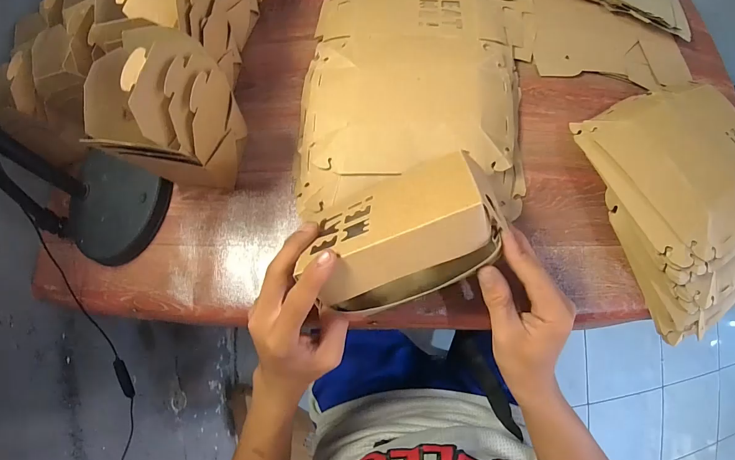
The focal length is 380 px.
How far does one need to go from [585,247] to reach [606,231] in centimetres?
3.3

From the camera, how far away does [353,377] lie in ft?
1.706

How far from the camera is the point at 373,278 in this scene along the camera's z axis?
0.868 ft

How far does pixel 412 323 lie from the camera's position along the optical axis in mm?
352

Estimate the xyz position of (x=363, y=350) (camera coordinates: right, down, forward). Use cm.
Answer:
(-1.0, 17.8, 54.7)

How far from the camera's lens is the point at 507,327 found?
0.849ft

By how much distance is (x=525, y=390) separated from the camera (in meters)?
0.273

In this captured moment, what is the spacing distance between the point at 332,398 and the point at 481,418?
8.21 inches

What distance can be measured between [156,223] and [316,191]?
7.62 inches

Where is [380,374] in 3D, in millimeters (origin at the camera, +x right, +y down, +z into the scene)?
(13, 207, 521)

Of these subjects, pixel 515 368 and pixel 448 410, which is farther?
pixel 448 410

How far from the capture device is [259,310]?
0.280 m

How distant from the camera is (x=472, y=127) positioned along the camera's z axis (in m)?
0.341

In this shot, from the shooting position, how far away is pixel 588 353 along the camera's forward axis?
951 mm

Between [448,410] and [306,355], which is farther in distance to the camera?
[448,410]

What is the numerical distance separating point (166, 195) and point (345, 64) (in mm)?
241

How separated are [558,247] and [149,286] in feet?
1.442

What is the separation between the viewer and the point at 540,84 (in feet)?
1.284

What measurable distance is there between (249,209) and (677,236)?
1.373 ft

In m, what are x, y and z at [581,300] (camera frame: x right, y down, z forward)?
(0.211, 0.071, 0.333)
